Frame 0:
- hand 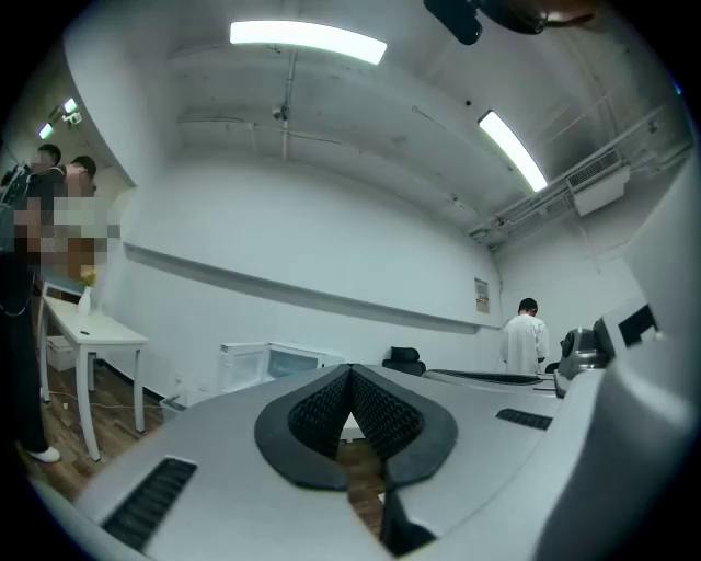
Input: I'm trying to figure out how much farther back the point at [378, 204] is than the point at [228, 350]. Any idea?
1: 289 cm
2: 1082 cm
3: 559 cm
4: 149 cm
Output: 4
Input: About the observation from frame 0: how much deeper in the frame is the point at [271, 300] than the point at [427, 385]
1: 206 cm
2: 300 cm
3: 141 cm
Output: 3
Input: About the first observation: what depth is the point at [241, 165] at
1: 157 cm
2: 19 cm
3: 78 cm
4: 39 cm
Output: 1
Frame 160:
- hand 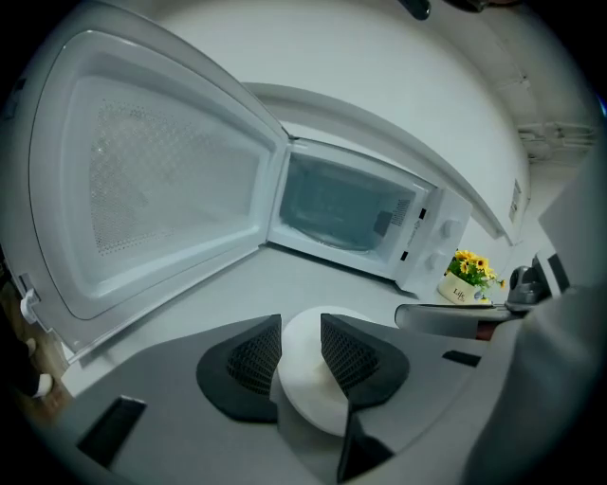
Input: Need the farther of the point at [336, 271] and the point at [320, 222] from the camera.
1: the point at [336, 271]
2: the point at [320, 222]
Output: 2
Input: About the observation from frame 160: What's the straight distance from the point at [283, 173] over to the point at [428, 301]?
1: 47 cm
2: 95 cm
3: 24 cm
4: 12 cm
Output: 1
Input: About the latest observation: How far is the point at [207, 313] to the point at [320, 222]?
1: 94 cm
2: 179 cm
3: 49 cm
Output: 3
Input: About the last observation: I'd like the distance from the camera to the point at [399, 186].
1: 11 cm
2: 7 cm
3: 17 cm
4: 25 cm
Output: 4
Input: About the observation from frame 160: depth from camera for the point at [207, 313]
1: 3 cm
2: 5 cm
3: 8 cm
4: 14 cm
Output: 4
